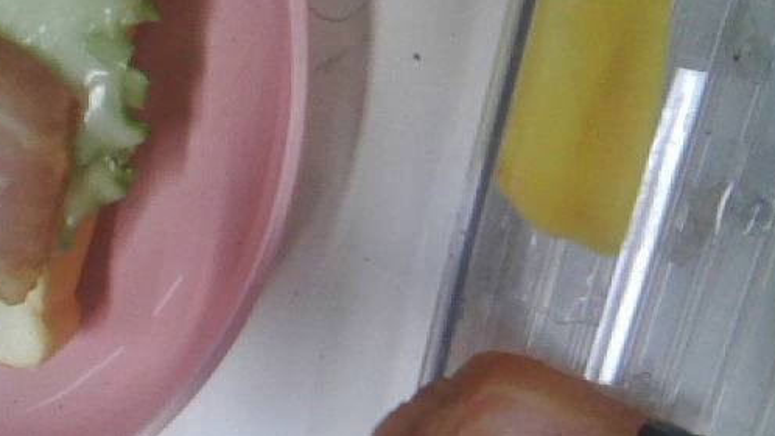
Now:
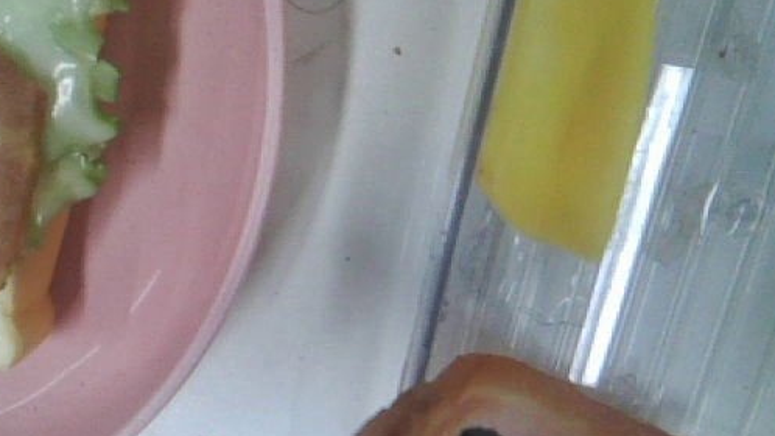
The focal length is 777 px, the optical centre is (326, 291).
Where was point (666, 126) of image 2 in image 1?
[681, 129]
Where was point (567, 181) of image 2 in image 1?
[586, 180]
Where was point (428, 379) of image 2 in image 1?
[447, 375]
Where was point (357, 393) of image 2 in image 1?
[376, 392]
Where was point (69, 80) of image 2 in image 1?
[100, 87]
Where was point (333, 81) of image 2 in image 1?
[353, 87]
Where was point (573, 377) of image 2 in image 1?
[589, 375]
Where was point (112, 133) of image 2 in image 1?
[141, 138]
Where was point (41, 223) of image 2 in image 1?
[71, 225]
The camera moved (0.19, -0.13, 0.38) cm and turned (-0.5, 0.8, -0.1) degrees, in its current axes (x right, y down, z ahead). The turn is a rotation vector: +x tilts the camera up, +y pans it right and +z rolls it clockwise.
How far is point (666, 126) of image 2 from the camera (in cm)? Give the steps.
Same point in image 1: (681, 129)
Lens distortion: small
Without the rotation = (681, 129) rotated by (0.5, -0.8, 0.1) degrees = (669, 124)
Shift in x = 669 - 666 = 3 px, too small to triangulate
Depth by eye ≈ 16.2 cm
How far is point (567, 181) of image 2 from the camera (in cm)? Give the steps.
Same point in image 1: (586, 180)
Lens distortion: small
Without the rotation = (586, 180) rotated by (0.5, -0.8, 0.1) degrees = (575, 174)
Shift in x = 575 - 567 = 8 px, too small to triangulate
Depth by eye ≈ 8.9 cm
